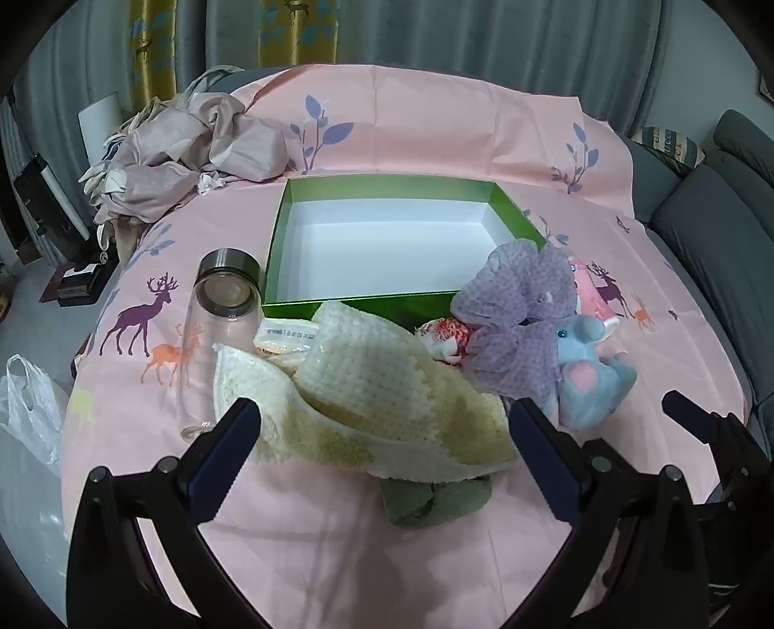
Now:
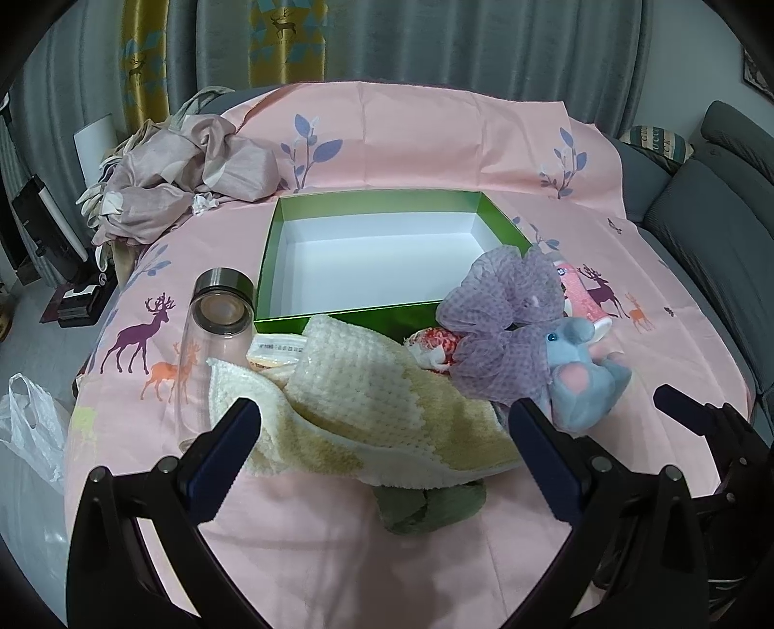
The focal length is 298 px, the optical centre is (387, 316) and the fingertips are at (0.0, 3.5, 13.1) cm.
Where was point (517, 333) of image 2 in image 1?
[529, 328]
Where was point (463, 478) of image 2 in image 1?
[471, 473]
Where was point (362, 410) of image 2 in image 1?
[372, 401]
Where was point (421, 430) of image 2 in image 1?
[430, 423]
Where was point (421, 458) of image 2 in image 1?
[429, 452]
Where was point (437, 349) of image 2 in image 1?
[449, 340]
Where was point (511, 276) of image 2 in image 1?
[527, 270]
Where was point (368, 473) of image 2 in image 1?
[378, 467]
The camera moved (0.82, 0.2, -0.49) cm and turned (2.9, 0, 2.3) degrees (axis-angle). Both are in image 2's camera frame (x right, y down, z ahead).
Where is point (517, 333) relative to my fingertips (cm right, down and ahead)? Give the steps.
Same point in image 1: (529, 328)
Lens distortion: too large to triangulate
Estimated depth ≈ 19.0 cm
Right of the camera ≈ 8.9 cm
Down from the camera ≈ 1.2 cm
From the fingertips = (right, down, depth) - fingertips = (8.9, 1.2, 19.0) - (0.0, 3.5, 13.1) = (8.9, -2.3, 5.9) cm
Would the fingertips close on that exact spot? no
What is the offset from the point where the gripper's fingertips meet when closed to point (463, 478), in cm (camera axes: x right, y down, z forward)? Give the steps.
Same point in image 1: (471, 473)
Lens distortion: too large to triangulate
Estimated depth ≈ 14.7 cm
Right of the camera ≈ 4.3 cm
Down from the camera ≈ 9.2 cm
From the fingertips = (right, down, depth) - fingertips = (4.3, 9.2, 14.7) - (0.0, 3.5, 13.1) = (4.3, 5.7, 1.6) cm
Would the fingertips close on that exact spot? no
